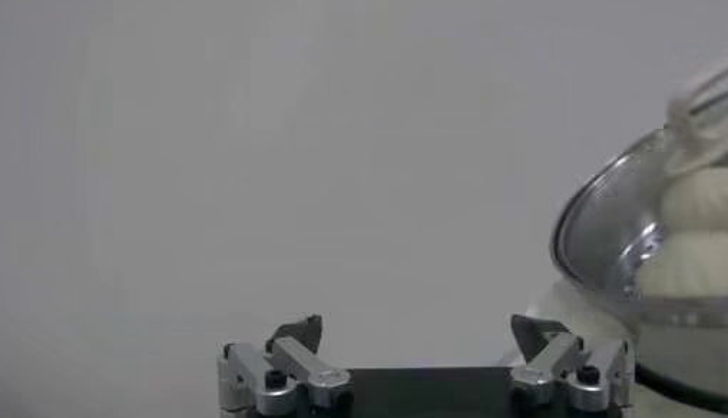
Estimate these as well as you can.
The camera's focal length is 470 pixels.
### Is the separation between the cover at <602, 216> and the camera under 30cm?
No.

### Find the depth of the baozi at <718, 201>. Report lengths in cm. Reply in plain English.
Seen from the camera, the baozi at <718, 201> lies at a depth of 31.6cm.

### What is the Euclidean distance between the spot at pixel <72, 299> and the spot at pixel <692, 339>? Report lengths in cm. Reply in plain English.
The spot at pixel <692, 339> lies at a distance from the spot at pixel <72, 299> of about 71.3cm.

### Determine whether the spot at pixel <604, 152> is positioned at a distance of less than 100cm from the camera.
Yes.

